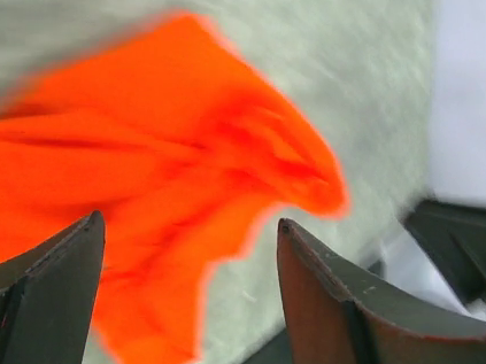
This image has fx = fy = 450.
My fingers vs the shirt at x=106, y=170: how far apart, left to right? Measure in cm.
6.8 centimeters left
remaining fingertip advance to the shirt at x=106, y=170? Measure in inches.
4.8 inches
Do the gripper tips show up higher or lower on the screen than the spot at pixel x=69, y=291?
higher
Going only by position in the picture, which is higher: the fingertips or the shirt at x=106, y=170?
the shirt at x=106, y=170
